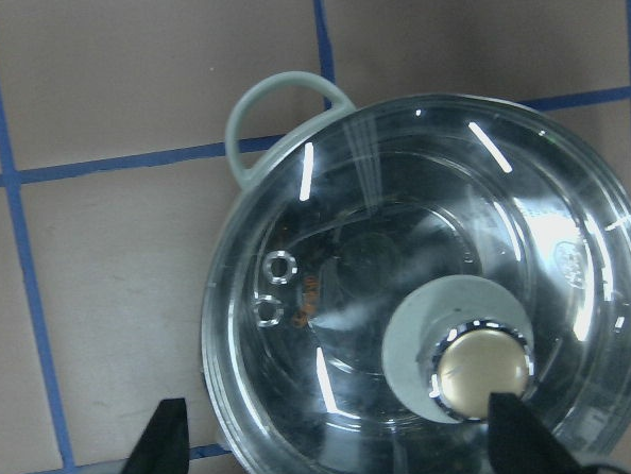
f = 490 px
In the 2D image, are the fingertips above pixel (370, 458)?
Yes.
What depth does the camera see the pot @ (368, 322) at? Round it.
0.35 m or so.
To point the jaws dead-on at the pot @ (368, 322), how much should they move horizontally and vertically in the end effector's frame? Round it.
Move the gripper 0.04 m right and 0.03 m down.
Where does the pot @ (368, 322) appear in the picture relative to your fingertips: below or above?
In the picture, the pot @ (368, 322) is above the fingertips.
